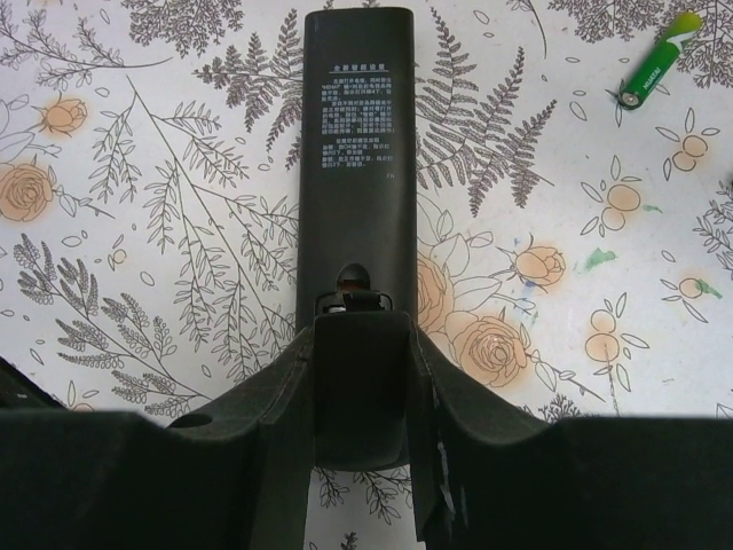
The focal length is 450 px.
From where this photo was taken, how far away is the point at column 671, row 367? around 16.9 cm
If I'm looking through this camera, how far away is the point at column 168, row 270? around 18.9 cm
Kindly provide the distance between the point at column 573, row 69 and the point at column 168, row 270. around 19.1 cm
